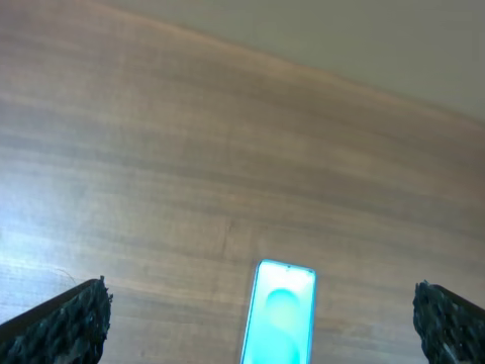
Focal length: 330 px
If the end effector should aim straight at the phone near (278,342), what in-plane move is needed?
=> Right 1.1 cm / down 22.3 cm
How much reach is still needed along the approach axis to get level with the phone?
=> Around 15.9 cm
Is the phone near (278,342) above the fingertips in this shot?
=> No
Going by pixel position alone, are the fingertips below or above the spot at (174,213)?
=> Below
